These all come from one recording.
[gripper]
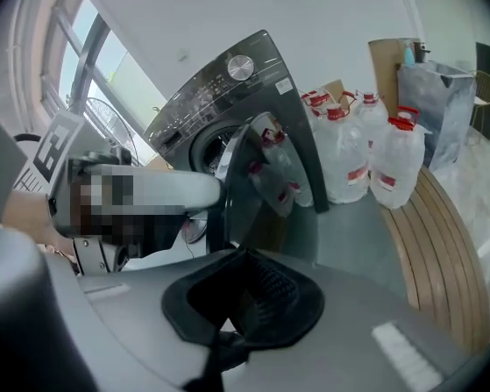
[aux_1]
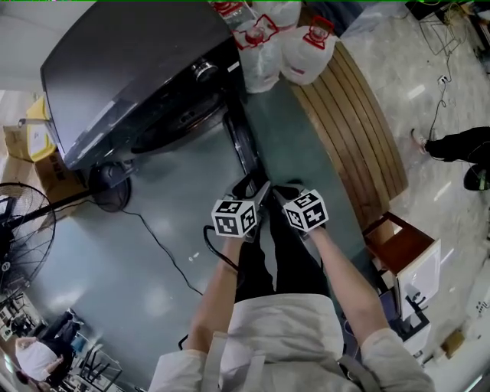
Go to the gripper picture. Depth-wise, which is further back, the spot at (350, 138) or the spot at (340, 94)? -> spot at (340, 94)
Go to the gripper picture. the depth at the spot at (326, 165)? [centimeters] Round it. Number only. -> 53
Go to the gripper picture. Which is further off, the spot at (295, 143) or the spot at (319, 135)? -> spot at (319, 135)
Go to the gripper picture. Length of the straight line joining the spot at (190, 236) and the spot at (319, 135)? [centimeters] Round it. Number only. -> 130
